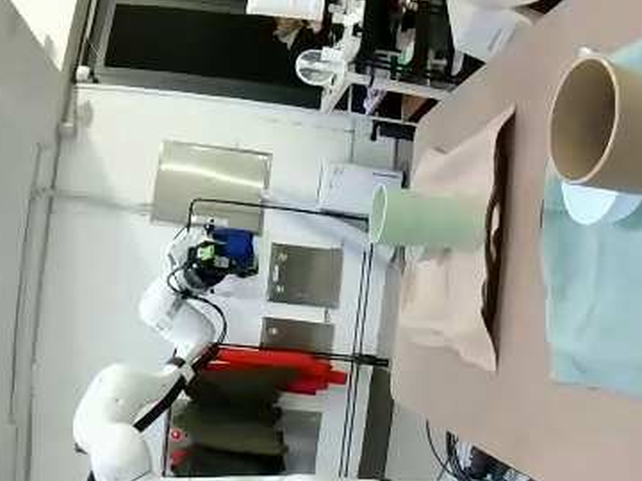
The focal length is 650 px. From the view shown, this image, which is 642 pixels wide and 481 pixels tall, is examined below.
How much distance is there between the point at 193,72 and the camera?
469.0 centimetres

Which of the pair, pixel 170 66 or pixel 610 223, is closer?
pixel 610 223

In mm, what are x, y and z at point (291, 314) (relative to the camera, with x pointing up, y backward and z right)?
(-523, -4569, -208)

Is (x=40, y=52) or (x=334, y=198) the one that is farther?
(x=334, y=198)

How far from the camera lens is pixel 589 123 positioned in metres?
0.439

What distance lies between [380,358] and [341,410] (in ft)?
1.526

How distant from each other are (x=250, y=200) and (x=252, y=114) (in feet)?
2.115

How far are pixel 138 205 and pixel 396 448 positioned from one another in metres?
2.459

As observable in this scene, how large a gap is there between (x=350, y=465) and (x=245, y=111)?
2.702 meters

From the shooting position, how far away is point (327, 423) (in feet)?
14.667

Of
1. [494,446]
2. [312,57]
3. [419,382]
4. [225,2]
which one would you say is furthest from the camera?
[225,2]

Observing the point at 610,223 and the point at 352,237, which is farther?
the point at 352,237

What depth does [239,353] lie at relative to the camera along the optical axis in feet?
14.027

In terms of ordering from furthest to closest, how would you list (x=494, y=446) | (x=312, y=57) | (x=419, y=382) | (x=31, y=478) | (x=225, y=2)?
(x=225, y=2) → (x=31, y=478) → (x=312, y=57) → (x=419, y=382) → (x=494, y=446)

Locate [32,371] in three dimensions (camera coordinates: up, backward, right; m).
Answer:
(-0.900, -4.260, -2.068)

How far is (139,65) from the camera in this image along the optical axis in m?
4.639

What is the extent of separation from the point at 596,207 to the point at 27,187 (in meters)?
3.956

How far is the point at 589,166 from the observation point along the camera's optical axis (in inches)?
17.05

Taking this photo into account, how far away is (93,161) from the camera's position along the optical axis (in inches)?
178.38

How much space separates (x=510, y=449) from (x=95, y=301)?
13.469ft

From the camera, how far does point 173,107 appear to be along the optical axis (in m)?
4.647

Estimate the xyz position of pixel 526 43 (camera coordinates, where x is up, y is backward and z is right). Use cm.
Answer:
(28.0, -84.9, 28.5)

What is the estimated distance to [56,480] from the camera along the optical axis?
4210 mm
